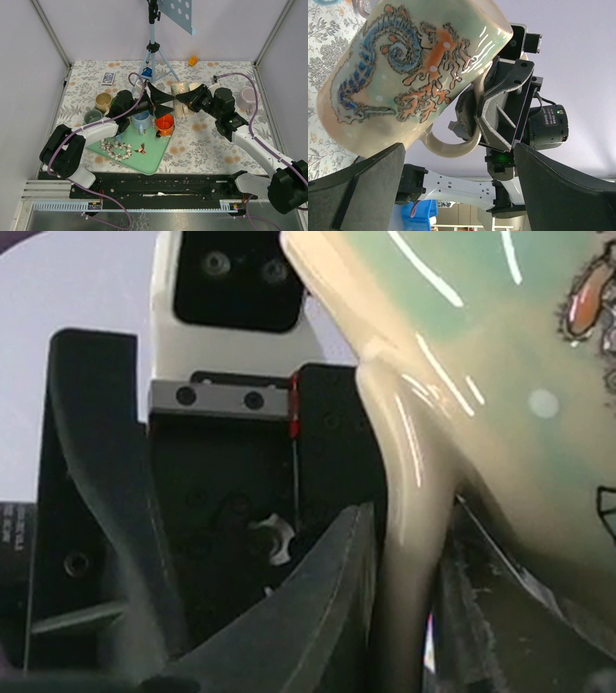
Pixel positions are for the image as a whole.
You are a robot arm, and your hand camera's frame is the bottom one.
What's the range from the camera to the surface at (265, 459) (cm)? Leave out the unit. 26.6
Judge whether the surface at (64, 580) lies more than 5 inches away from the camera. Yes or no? Yes.
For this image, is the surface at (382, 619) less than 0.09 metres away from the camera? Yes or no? No.
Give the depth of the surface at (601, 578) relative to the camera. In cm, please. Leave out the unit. 11.1
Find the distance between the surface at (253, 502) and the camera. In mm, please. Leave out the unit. 259
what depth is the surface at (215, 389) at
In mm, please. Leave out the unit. 260
